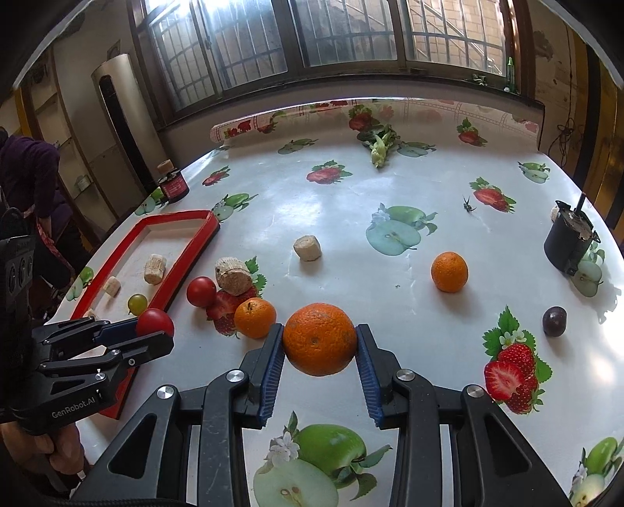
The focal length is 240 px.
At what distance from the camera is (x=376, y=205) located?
0.965ft

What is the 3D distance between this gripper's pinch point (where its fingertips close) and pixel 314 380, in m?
0.061

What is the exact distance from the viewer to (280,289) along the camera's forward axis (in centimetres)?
23.1

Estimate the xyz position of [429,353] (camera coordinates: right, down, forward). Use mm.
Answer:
(85, 66, 163)

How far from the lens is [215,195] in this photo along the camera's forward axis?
16.16 inches

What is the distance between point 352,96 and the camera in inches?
41.08

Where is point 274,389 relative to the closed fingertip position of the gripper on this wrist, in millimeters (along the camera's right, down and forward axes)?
(-18, 10, -46)

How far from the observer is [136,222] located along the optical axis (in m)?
0.414

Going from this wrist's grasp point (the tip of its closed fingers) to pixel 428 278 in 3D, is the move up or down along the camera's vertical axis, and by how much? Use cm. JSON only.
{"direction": "up", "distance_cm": 2.8}

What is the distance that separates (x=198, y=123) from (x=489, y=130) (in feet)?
6.180

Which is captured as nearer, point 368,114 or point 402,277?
point 402,277

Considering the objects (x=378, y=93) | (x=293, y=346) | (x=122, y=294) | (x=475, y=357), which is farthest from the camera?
(x=378, y=93)

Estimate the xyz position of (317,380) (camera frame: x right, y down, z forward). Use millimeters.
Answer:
(-1, 84, 167)

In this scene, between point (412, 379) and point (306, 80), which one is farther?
point (306, 80)

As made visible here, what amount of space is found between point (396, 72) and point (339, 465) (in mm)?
1437

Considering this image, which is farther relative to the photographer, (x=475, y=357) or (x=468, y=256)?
(x=468, y=256)

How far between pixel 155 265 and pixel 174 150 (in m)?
2.104

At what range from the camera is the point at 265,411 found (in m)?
0.067

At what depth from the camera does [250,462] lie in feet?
0.417

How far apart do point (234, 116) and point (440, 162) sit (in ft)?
5.036

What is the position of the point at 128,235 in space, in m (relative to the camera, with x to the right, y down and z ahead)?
(-0.350, -0.062, 0.338)

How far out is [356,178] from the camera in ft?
1.146

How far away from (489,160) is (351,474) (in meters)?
0.526

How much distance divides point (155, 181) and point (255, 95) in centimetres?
109.6

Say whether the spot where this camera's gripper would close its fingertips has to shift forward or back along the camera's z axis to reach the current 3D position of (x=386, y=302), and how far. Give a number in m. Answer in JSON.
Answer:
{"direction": "forward", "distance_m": 0.072}

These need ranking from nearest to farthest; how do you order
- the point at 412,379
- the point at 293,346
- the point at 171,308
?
the point at 412,379
the point at 293,346
the point at 171,308

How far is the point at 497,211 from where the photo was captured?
252mm
